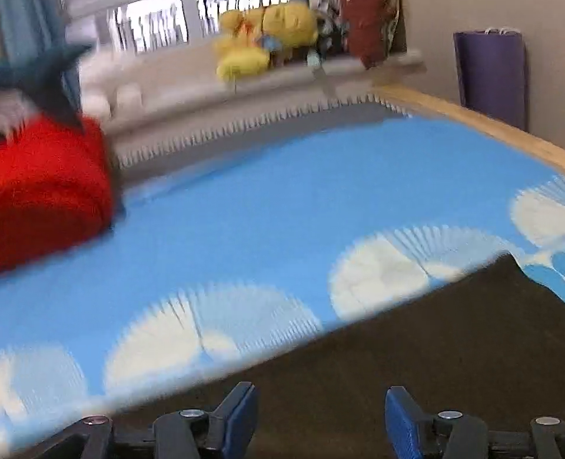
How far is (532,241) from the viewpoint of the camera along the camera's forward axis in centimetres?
56.2

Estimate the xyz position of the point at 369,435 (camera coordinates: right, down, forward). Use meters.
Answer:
(0.076, 0.182, 0.356)

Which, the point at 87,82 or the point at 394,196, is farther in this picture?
the point at 87,82

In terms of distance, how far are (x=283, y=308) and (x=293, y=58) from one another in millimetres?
1100

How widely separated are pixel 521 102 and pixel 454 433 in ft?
4.449

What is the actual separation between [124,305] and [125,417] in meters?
0.227

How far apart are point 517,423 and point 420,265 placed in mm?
279

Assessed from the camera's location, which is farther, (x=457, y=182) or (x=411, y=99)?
(x=411, y=99)

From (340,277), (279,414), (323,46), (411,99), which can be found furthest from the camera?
(323,46)

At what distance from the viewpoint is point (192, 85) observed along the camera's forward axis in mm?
1368

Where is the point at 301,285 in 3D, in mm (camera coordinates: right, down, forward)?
(25, 76, 593)

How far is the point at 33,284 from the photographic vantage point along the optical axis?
761mm

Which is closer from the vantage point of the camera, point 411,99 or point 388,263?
point 388,263

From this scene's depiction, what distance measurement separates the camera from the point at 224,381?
46.9 cm

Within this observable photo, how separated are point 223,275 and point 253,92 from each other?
0.862 metres

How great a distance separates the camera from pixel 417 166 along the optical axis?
84.5 cm

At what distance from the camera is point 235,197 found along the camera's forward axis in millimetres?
893

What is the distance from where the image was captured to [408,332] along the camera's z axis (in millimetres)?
463

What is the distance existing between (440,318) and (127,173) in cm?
99.3

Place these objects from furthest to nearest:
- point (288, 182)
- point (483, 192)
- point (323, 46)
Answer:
1. point (323, 46)
2. point (288, 182)
3. point (483, 192)

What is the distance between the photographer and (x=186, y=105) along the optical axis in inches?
51.67

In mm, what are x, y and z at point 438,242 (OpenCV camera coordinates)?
(225, 15, 613)

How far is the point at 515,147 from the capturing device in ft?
2.602
